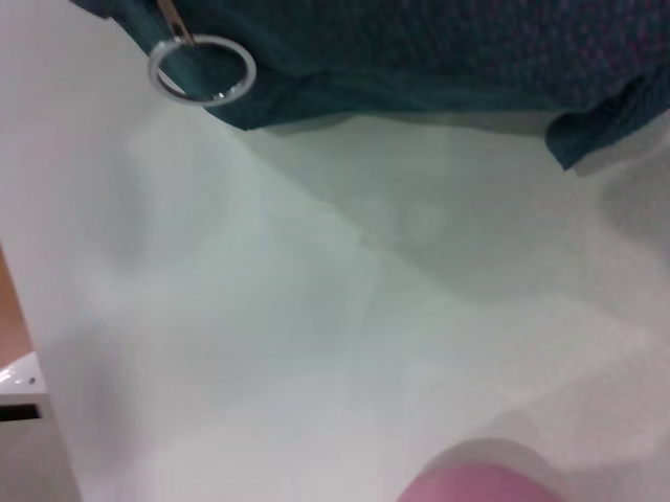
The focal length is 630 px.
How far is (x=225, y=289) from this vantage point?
25.4 cm

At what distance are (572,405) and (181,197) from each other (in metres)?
0.172

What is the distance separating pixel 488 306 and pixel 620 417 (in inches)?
2.27

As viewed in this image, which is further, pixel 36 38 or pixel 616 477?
pixel 36 38

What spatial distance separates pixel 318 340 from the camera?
244 mm

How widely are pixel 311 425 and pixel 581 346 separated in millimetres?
102

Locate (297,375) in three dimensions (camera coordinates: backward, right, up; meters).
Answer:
(-0.243, -0.017, -0.047)

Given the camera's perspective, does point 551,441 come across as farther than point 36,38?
No

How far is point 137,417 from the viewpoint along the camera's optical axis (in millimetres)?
251

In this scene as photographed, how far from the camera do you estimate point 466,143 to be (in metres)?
0.248

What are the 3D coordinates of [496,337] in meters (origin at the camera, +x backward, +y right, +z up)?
(-0.233, 0.057, -0.031)

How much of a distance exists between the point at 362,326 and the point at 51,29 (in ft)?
0.651

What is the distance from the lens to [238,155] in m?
0.264

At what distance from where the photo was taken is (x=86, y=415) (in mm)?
255

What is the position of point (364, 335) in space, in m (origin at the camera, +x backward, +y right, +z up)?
(-0.241, 0.009, -0.031)

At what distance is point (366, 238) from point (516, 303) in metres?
0.061

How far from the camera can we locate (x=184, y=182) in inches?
10.48

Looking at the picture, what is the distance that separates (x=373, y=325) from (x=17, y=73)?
200 mm

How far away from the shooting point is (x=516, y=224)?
0.239 meters

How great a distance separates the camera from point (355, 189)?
0.252 meters
